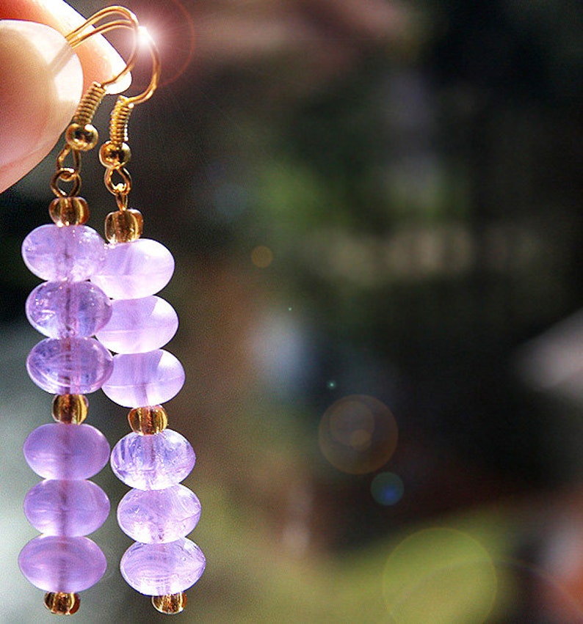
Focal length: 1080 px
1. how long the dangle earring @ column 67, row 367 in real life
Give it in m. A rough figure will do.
about 0.06m
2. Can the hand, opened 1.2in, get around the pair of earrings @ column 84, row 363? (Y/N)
Y
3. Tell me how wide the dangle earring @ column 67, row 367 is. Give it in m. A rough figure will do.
about 0.01m
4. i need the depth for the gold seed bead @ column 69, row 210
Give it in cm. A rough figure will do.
about 12cm
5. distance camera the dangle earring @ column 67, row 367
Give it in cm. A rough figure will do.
about 11cm
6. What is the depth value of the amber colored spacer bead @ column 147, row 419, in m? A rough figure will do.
about 0.12m
